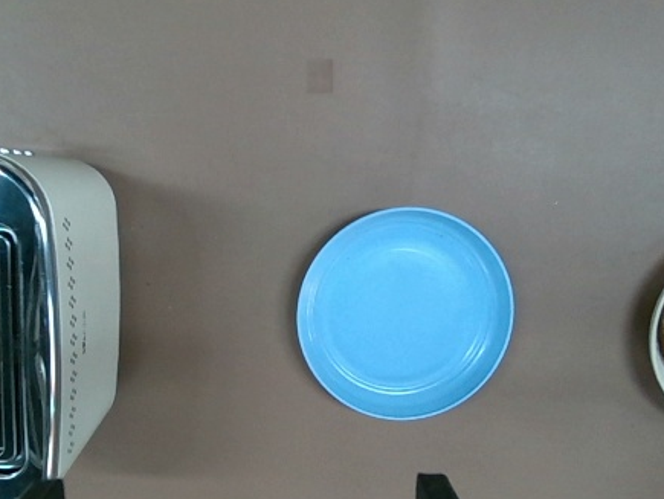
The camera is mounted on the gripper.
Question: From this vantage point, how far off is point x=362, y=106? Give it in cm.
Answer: 53.6

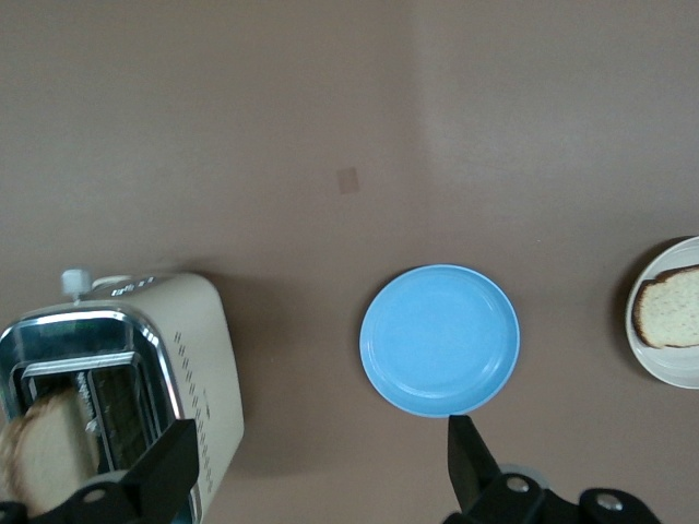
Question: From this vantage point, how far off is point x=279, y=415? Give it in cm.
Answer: 56.5

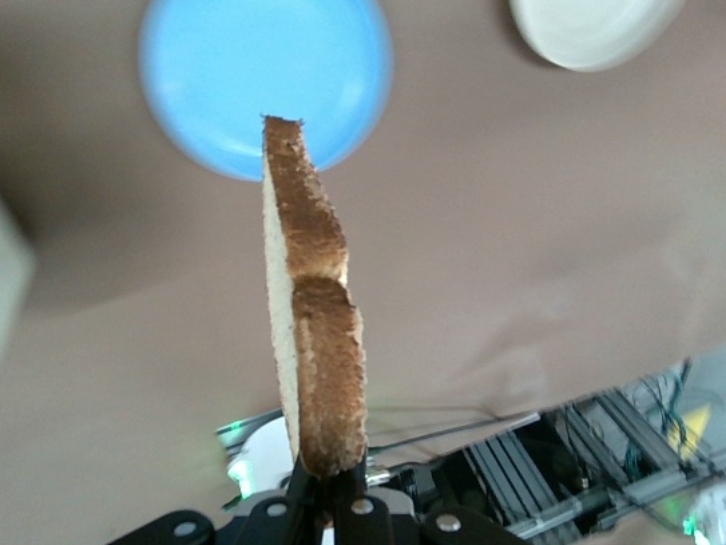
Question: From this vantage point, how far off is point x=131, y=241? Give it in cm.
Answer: 51.0

